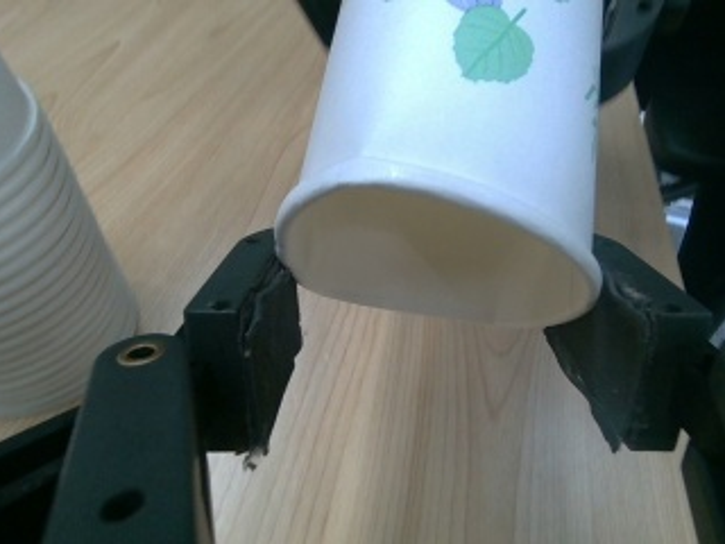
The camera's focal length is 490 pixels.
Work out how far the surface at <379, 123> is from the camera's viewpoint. about 7.3 centimetres
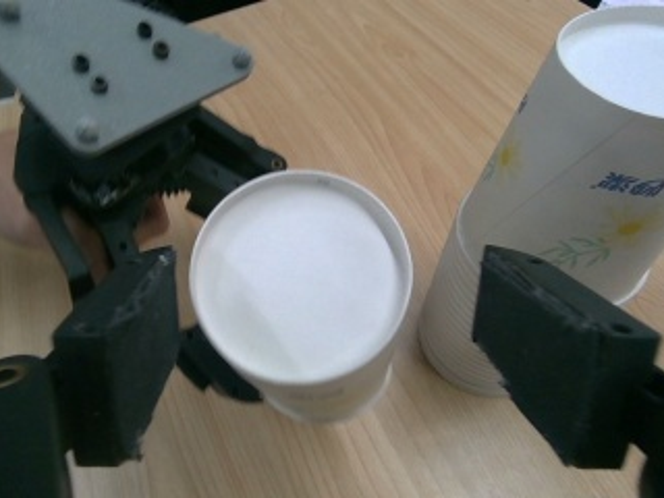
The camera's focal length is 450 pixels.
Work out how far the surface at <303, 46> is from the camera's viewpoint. about 44.5 centimetres
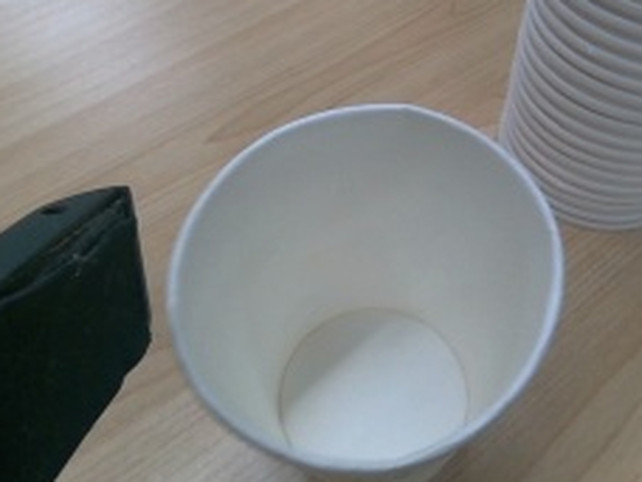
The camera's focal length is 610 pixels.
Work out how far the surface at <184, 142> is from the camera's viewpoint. about 23.7 centimetres
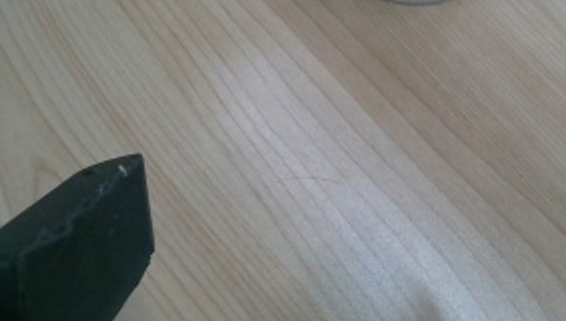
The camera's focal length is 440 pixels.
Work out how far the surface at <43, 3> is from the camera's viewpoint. about 19.8 centimetres
